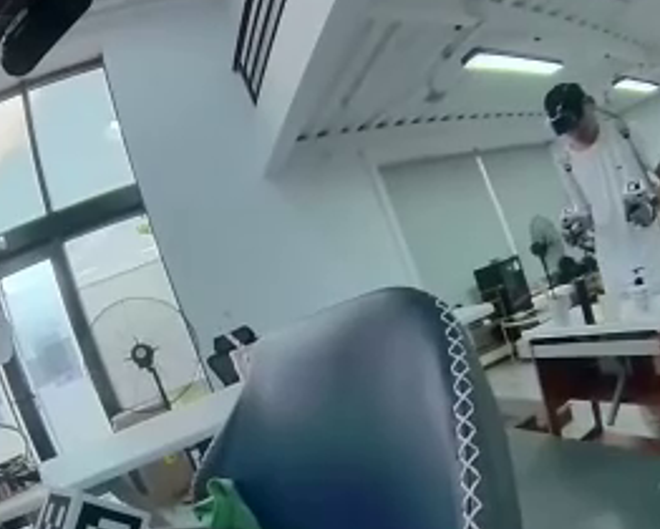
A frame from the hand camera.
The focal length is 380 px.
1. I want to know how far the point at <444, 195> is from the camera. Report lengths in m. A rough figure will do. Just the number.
4.4
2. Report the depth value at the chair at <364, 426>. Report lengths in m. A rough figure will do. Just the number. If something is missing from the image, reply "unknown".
0.2
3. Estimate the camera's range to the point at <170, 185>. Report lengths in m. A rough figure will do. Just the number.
3.5
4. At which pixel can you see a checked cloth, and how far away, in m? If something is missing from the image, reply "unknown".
unknown
